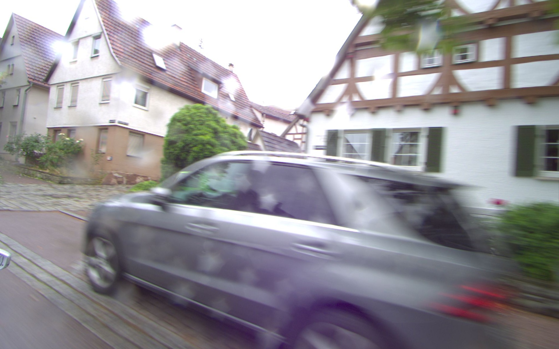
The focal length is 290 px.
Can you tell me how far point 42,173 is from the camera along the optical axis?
14.2 metres

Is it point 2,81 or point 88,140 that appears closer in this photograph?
point 88,140

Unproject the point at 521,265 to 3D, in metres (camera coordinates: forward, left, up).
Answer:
(5.15, -4.31, -1.44)

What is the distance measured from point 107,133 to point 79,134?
7.81 ft

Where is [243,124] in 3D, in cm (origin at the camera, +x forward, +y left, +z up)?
(2315, 302, 450)

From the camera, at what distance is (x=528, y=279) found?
487 cm

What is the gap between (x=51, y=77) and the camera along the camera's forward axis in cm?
2047

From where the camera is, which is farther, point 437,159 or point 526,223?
point 437,159

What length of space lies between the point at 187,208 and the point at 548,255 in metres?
5.96

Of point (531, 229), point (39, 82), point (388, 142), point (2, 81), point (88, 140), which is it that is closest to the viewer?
point (531, 229)

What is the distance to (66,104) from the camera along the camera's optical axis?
1736cm

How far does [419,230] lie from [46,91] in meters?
26.0

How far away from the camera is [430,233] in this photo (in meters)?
1.82

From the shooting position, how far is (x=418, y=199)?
194 centimetres

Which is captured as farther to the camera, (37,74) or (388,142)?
(37,74)

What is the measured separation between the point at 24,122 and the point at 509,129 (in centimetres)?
2682

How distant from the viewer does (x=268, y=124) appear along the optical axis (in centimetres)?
2619

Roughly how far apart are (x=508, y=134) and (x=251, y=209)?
27.5ft

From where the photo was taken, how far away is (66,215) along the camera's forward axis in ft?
24.4

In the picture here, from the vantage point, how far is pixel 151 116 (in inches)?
647

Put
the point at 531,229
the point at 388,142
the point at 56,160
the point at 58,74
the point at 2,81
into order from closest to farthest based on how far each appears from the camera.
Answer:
the point at 531,229 → the point at 388,142 → the point at 56,160 → the point at 58,74 → the point at 2,81

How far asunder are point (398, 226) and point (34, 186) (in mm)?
14569

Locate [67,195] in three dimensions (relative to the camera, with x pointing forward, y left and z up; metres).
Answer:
(10.83, 8.03, -0.47)
